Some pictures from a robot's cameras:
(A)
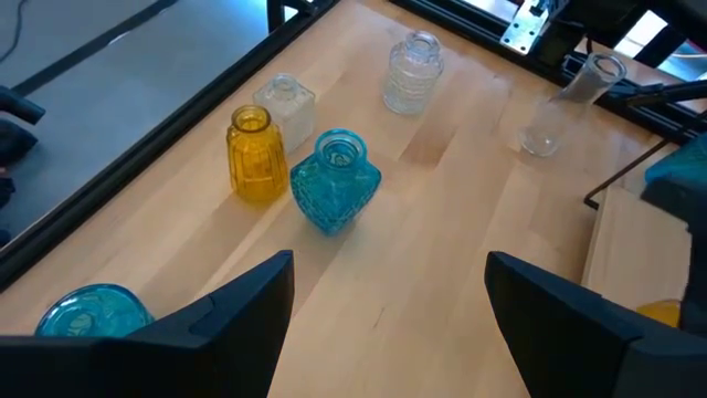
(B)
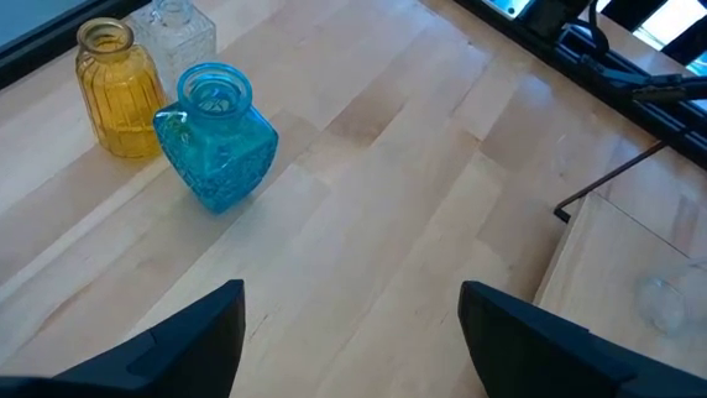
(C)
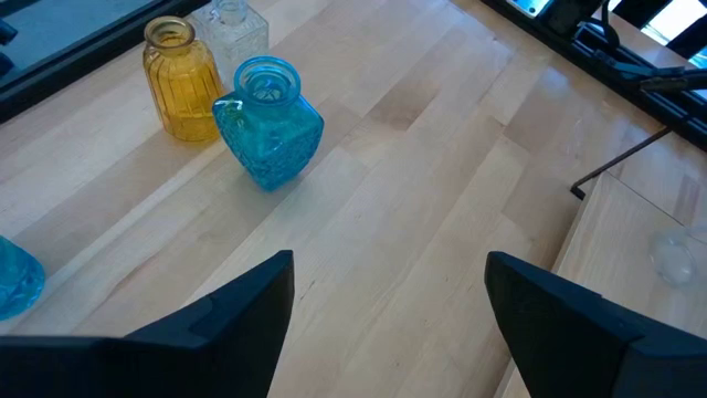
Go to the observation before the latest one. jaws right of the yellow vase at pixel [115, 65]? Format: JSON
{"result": true}
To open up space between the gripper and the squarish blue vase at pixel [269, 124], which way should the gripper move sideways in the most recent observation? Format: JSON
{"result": "right"}
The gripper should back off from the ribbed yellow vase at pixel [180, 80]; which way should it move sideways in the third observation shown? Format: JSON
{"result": "right"}
